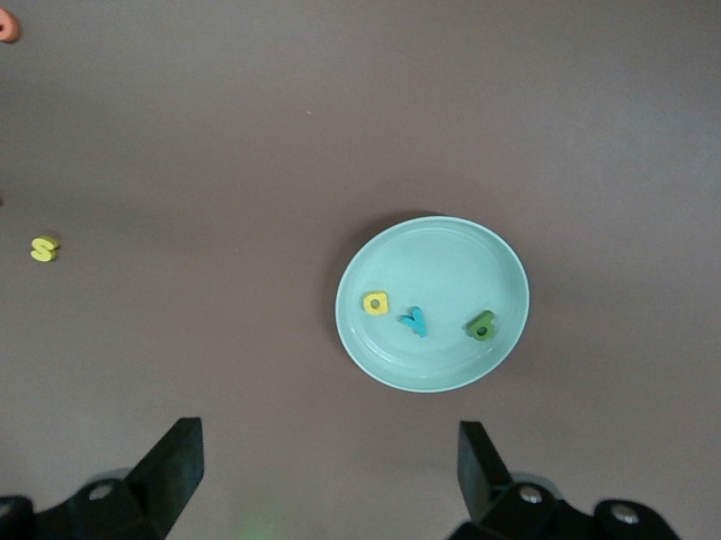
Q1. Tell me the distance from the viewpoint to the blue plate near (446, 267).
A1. Approximately 0.451m

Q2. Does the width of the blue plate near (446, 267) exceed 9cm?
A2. Yep

